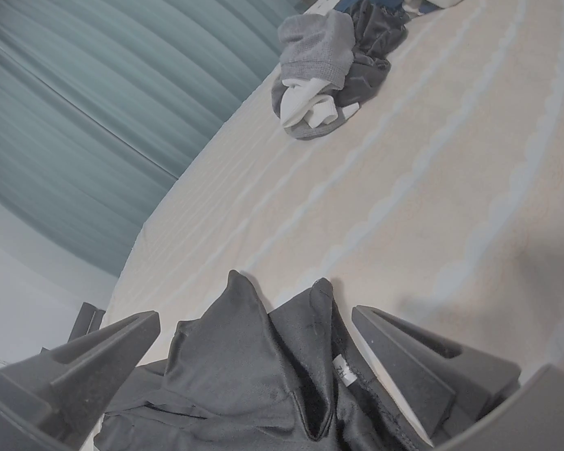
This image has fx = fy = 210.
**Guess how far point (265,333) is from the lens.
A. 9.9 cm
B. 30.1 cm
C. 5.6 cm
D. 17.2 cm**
D.

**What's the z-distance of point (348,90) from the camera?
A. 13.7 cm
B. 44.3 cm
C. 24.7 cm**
C.

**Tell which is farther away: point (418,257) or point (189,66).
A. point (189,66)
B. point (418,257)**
A.

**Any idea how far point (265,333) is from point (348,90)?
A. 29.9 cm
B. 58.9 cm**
A.

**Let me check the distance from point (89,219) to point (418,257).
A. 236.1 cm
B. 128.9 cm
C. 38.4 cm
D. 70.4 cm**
A.

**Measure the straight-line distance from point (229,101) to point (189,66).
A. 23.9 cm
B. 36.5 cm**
B.

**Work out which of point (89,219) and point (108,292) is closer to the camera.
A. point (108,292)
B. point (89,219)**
B.

